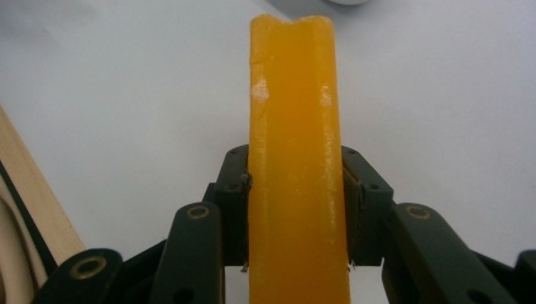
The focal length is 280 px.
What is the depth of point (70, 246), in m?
0.196
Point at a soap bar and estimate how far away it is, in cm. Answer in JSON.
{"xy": [298, 256], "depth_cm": 7.7}
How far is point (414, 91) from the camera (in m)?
0.213
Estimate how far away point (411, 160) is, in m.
0.198
